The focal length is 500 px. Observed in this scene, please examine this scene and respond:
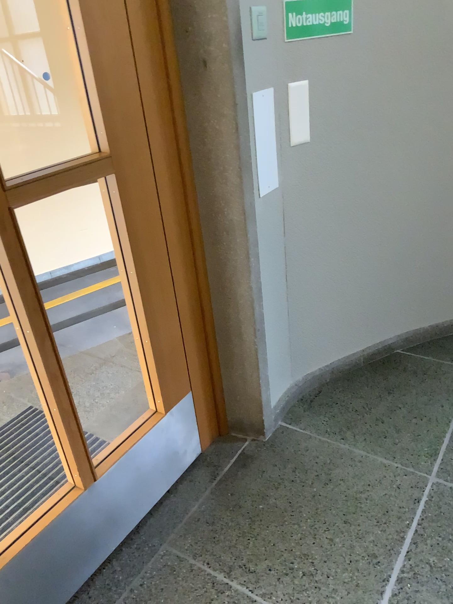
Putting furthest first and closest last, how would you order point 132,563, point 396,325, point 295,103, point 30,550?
point 396,325 → point 295,103 → point 132,563 → point 30,550

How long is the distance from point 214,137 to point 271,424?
1.16 m

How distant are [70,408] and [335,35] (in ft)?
4.92

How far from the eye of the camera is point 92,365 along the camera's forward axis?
265cm

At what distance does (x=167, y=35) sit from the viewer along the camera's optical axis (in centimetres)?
142

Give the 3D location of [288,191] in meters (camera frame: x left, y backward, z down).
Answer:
(-0.23, -1.85, -0.39)

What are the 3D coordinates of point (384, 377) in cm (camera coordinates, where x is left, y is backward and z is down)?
(-74, -232, 38)

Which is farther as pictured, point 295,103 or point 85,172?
point 295,103

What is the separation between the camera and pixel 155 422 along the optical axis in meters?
1.75

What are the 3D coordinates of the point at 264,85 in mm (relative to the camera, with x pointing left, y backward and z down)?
(-126, -1629, -685)

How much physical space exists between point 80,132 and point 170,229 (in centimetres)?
41

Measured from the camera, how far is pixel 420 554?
60.5 inches

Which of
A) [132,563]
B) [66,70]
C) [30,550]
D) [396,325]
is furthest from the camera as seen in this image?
[396,325]

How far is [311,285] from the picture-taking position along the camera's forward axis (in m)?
2.11

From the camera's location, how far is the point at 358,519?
5.46 feet

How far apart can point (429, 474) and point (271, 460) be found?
1.87 feet

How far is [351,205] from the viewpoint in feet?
6.76

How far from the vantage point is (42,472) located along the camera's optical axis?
79.7 inches

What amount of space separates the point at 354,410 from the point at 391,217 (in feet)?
2.80

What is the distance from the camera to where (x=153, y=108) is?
4.75 ft

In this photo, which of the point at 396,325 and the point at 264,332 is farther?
the point at 396,325

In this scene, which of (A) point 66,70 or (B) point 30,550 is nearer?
(A) point 66,70

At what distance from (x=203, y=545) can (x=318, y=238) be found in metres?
1.21
